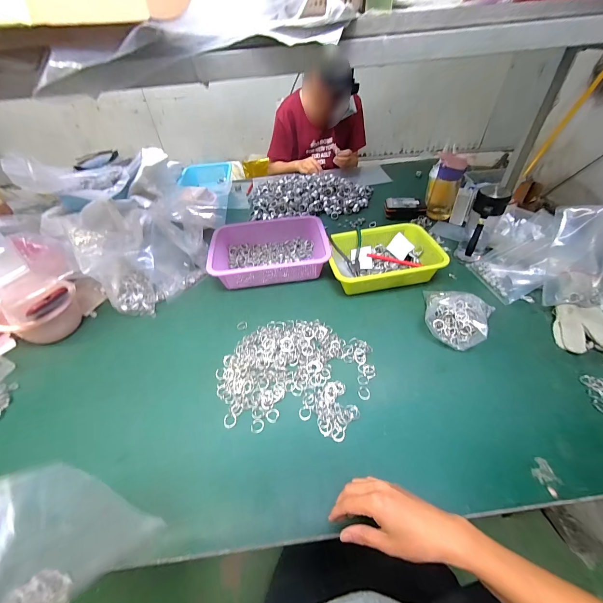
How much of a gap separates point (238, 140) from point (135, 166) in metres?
1.255

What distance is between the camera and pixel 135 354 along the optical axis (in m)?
0.596

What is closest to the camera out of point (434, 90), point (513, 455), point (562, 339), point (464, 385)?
point (513, 455)

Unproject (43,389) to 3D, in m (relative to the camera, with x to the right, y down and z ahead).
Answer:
(-0.500, 0.170, 0.543)

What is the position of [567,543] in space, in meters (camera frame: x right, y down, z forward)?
(0.811, 0.738, 0.853)

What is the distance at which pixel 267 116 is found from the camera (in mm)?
1823

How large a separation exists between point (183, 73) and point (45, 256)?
0.635 metres

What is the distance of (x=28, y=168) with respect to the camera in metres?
0.708

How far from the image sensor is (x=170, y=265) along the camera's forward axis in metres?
0.773

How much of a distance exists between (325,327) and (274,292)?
195 millimetres

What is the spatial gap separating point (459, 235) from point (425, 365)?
516 millimetres

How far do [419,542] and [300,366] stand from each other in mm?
308

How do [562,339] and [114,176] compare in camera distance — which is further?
[114,176]

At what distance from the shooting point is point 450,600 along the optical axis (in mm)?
416

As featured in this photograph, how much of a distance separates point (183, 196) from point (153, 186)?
0.117 metres

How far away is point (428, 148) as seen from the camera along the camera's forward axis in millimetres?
2131

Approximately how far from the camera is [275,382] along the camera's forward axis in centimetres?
52.1

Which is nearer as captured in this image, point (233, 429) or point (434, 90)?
point (233, 429)

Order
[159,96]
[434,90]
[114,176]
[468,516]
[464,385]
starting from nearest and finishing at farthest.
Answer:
[468,516], [464,385], [114,176], [159,96], [434,90]

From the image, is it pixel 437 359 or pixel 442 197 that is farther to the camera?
pixel 442 197

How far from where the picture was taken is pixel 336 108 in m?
1.131

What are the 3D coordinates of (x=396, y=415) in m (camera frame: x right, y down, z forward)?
(0.158, 0.189, 0.466)

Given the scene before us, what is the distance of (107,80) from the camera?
1.189 feet
